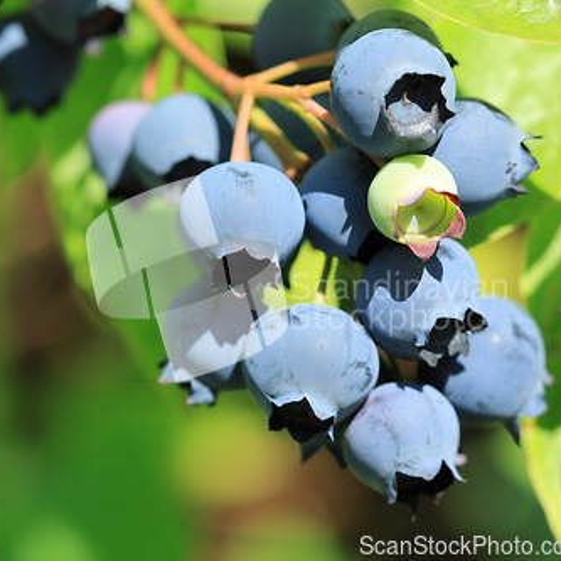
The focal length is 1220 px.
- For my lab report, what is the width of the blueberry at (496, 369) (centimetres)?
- Probably around 1.3 cm.
